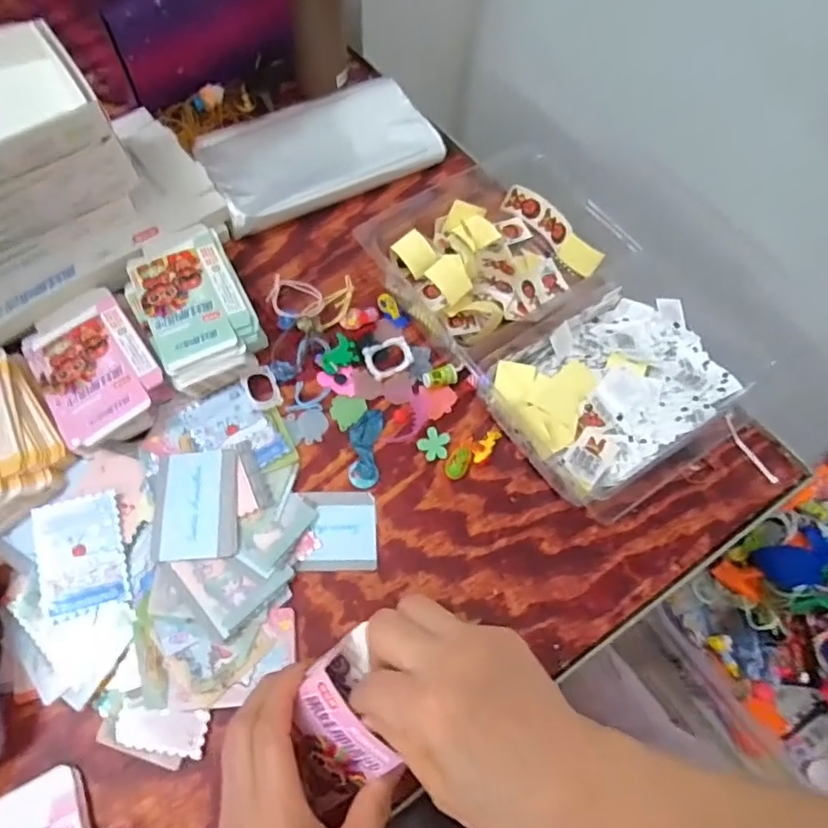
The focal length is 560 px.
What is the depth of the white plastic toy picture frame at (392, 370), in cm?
50.6
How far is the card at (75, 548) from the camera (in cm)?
43.0
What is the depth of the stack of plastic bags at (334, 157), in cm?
61.9
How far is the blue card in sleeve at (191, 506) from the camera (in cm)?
44.5
